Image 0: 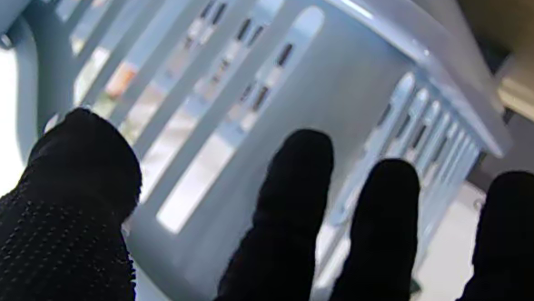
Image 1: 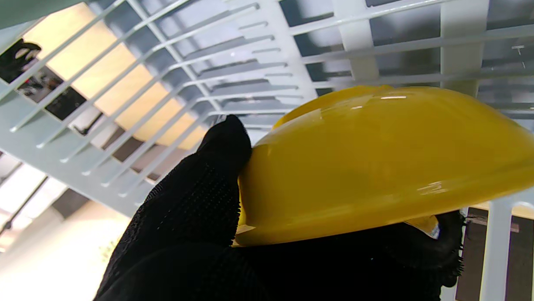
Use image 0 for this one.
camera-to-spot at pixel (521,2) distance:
24.7 centimetres
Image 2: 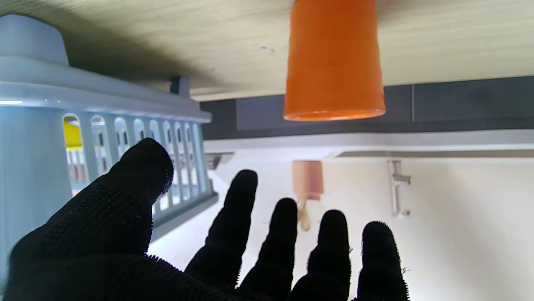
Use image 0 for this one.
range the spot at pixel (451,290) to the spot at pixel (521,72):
28.8 centimetres
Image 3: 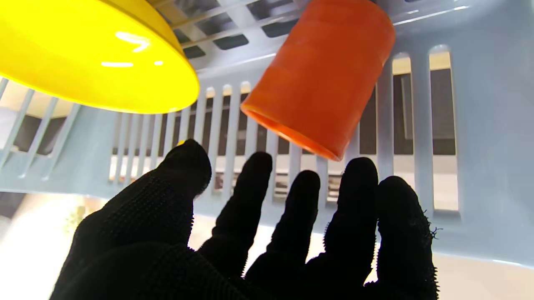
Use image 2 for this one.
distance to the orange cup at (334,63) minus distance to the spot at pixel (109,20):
-4.0 centimetres
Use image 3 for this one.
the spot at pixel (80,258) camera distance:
5.6 centimetres
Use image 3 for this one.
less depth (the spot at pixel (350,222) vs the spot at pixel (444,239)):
the spot at pixel (350,222)
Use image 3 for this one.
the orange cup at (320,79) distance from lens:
11.6 centimetres
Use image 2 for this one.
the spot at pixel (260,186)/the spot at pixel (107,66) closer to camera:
the spot at pixel (107,66)
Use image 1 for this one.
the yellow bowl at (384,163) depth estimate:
7.9 centimetres
